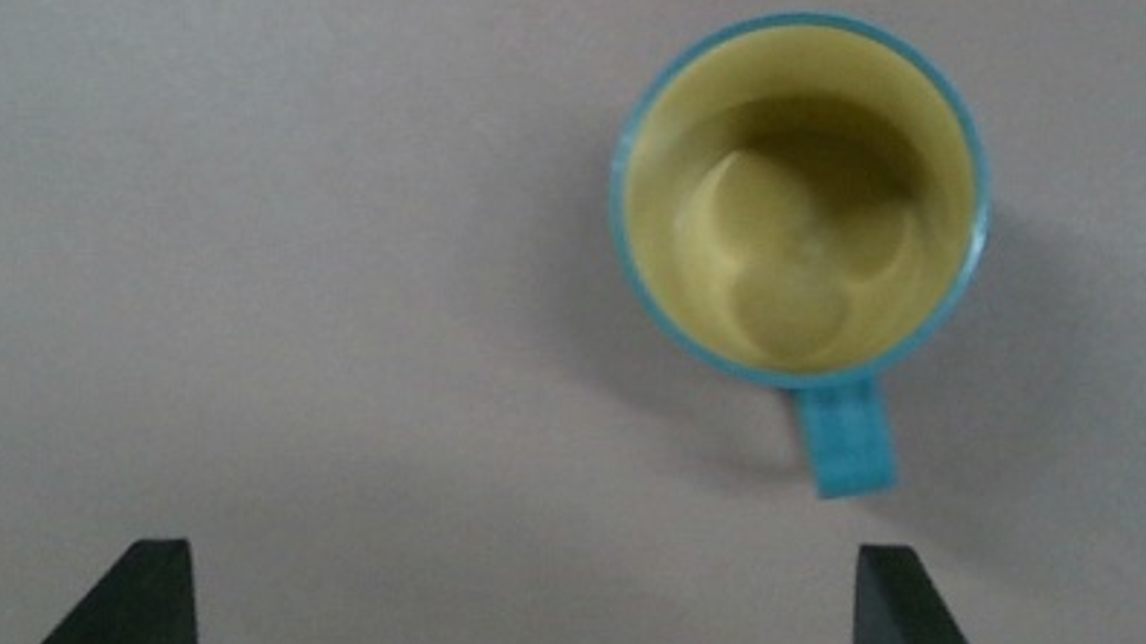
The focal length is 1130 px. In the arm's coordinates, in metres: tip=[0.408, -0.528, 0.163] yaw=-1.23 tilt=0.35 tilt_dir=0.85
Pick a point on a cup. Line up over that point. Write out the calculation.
Cup: pixel (802, 163)
Spot straight below the gripper: (668, 520)
Offset right in the image ≈ 0.045 m
Offset up in the image ≈ 0.103 m
Image right, in the arm's axes = (cos(yaw), sin(yaw)) = (cos(-1.23), sin(-1.23)) = (0.334, -0.942)
Image up, in the arm's axes = (-sin(yaw), cos(yaw)) = (0.942, 0.334)
Move = offset right · image right + offset up · image up = 0.045 · (0.334, -0.942) + 0.103 · (0.942, 0.334) = (0.112, -0.008) m
Target = tip + move = (0.408, -0.528) + (0.112, -0.008) = (0.520, -0.536) m
Distance to move = √(0.112² + (-0.008)²) = 0.112 m
Already lined up (within 0.02 m)? 0.112 ≥ 0.02, so no
